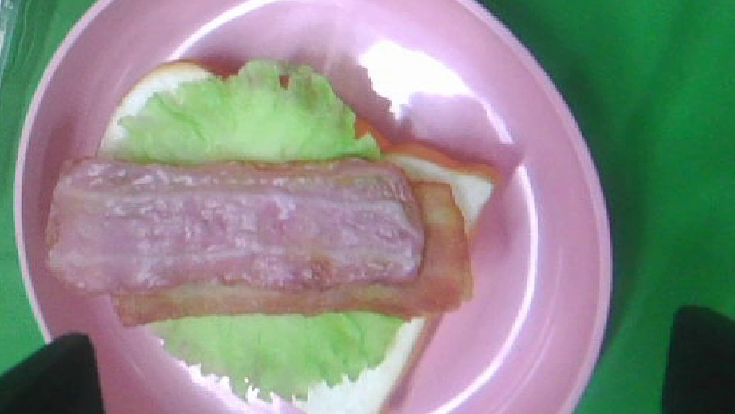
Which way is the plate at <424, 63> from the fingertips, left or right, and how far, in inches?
right 0.8
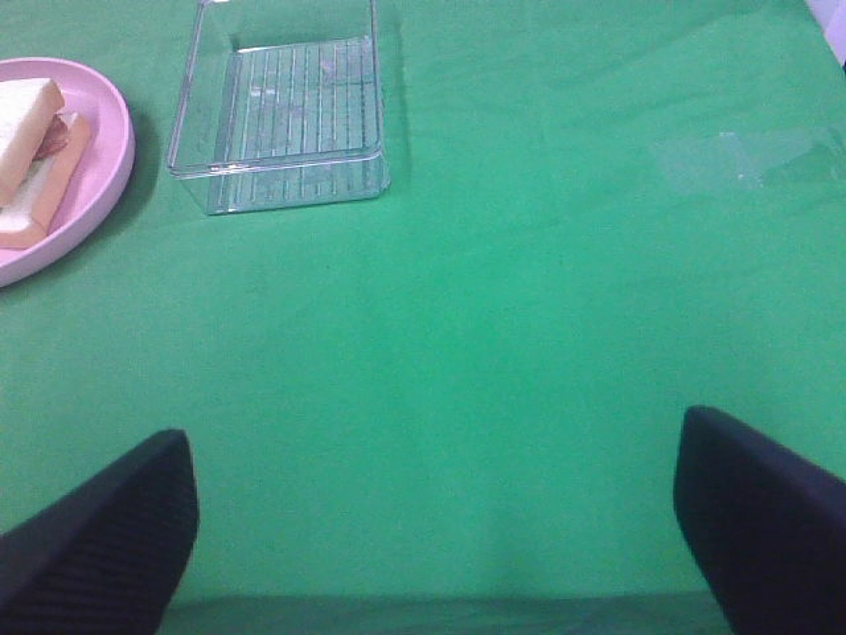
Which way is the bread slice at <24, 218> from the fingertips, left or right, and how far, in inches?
left 9.5
